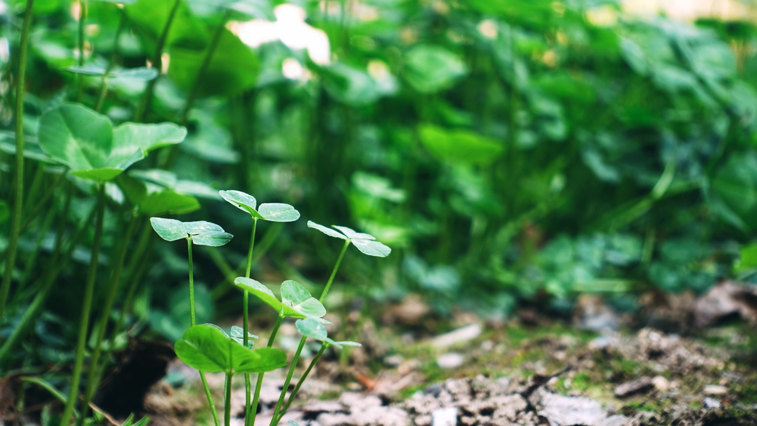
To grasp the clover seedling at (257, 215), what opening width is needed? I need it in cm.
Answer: 2.1 centimetres
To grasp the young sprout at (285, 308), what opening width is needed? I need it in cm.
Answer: 2.3 centimetres
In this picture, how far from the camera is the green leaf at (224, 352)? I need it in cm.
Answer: 12.6 centimetres
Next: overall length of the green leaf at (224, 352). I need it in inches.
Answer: 1.0 inches
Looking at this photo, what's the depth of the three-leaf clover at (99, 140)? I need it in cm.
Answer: 16.3 centimetres
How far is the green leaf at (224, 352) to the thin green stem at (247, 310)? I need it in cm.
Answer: 1.0 centimetres
